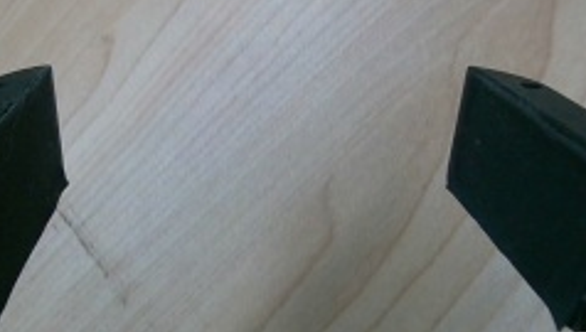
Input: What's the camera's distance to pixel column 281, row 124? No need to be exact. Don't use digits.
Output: seventeen centimetres
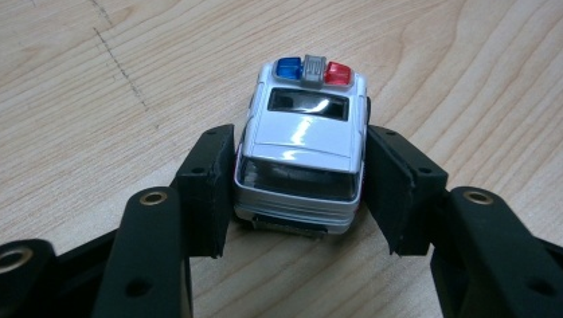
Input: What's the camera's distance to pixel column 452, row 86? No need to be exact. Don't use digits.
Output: thirteen centimetres
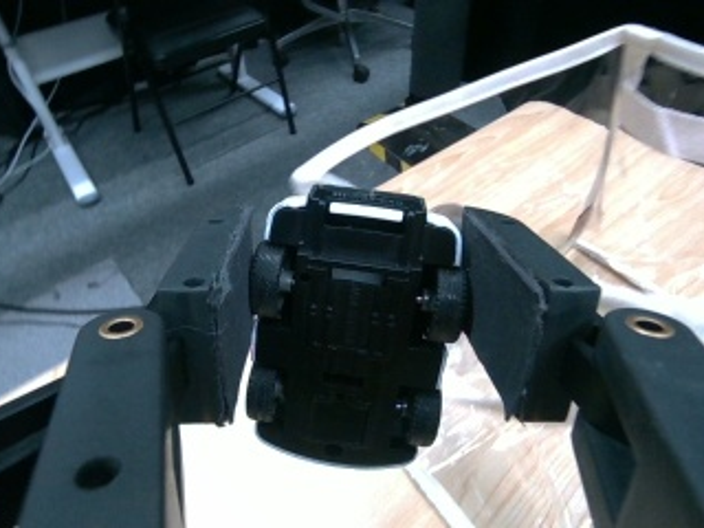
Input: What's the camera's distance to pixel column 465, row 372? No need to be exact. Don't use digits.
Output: thirty-four centimetres
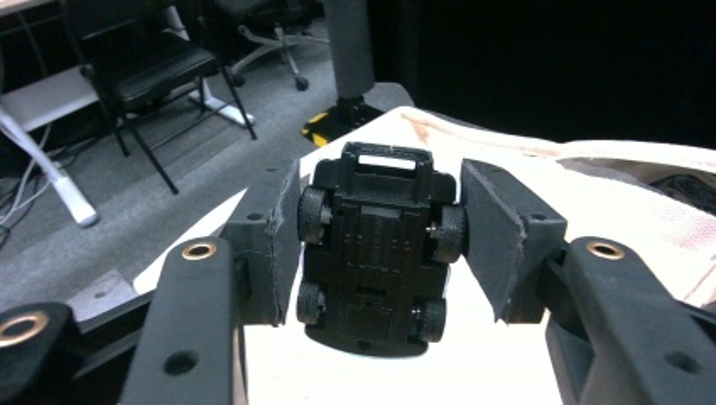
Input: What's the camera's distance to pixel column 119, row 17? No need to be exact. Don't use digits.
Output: one hundred eighteen centimetres
